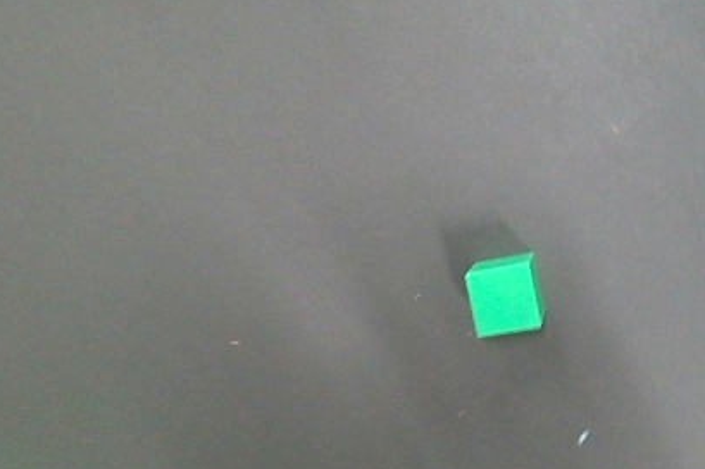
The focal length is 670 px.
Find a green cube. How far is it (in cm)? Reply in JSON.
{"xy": [505, 287], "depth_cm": 35.5}
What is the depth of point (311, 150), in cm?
39.6
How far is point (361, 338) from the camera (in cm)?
41.4
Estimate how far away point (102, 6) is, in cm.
40.5
